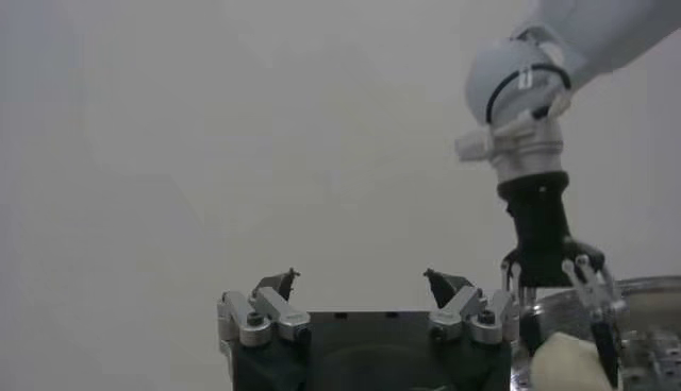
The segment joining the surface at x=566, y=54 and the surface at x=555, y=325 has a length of 34.2 cm.
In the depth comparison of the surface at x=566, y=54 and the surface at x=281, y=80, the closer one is the surface at x=566, y=54.
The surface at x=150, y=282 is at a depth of 52.6 cm.
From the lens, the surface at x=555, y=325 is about 45.8 cm away.
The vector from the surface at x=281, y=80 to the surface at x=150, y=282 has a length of 37.0 cm.
